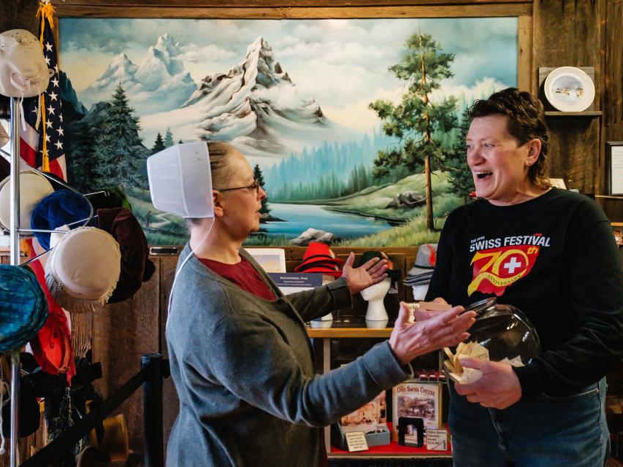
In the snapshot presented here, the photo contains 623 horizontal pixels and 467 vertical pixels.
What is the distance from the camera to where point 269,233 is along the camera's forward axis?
10.4 ft

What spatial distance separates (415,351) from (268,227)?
220 cm

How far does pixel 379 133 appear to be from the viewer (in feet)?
10.4

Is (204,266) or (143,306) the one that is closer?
(204,266)

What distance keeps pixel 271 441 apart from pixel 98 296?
78cm

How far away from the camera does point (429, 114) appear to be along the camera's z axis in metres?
3.14

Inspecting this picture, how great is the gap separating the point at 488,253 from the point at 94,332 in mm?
2291

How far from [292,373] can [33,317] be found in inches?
29.9

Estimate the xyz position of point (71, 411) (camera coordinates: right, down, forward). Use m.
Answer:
(-1.06, 0.79, 2.35)

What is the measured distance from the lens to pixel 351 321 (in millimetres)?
2982

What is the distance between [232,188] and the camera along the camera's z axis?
1307mm

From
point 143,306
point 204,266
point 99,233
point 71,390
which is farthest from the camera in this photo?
point 143,306

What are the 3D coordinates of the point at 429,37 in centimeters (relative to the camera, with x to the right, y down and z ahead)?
(70, -115, 314)

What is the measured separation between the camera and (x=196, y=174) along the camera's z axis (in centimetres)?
125

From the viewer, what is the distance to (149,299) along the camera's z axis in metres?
2.93

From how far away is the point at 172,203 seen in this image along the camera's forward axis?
1282mm

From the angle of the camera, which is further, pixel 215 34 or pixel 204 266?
pixel 215 34

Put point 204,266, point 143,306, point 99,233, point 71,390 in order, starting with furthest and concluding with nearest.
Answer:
point 143,306 > point 71,390 > point 99,233 > point 204,266

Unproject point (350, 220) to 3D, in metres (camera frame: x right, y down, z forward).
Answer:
(0.23, -0.08, 3.16)

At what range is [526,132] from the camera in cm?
148

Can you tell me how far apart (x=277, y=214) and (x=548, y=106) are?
1664 millimetres

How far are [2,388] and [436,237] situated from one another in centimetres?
231

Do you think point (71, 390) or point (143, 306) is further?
point (143, 306)
